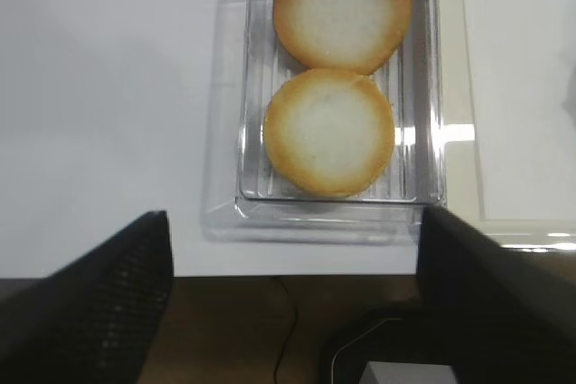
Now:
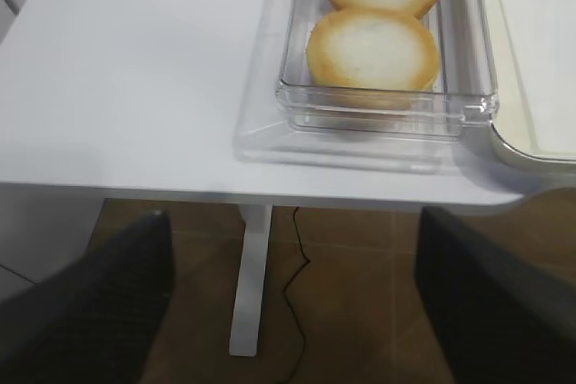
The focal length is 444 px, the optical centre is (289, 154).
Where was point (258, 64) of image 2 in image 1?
[216, 124]
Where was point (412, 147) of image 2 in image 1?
[370, 216]
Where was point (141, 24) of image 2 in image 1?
[86, 76]
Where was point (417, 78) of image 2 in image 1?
[373, 162]
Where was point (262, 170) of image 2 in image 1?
[231, 250]
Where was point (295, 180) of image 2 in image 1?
[263, 259]
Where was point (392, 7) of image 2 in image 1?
[349, 62]
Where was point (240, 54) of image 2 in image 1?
[196, 112]
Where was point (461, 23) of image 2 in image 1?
[421, 61]
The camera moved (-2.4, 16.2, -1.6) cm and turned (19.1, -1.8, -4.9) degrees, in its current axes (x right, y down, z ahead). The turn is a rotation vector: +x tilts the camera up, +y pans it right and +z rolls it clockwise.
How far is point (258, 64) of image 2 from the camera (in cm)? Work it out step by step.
In image 1: (216, 124)
Lens distortion: small
With the camera's turn undone = (216, 124) rotated by (-19.1, 1.8, 4.9) degrees = (225, 269)
Disparity in y = 269 - 64 = 205 px
Pixels from centre = 269 - 154 = 115 px
Depth = (focal length * move down - pixels from centre * move ahead) / disparity = (444 * 16.2 - 115 * (-1.6)) / 205 = (7192.8 - (-184)) / 205 = 7376.8 / 205 = 36.0 cm
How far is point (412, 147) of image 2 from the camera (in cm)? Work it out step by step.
In image 1: (370, 216)
Lens distortion: small
With the camera's turn undone = (370, 216) rotated by (-19.1, 1.8, 4.9) degrees = (382, 390)
Disparity in y = 390 - 147 = 243 px
Pixels from centre = 390 - 154 = 236 px
Depth = (focal length * move down - pixels from centre * move ahead) / disparity = (444 * 16.2 - 236 * (-1.6)) / 243 = (7192.8 - (-377.6)) / 243 = 7570.4 / 243 = 31.2 cm
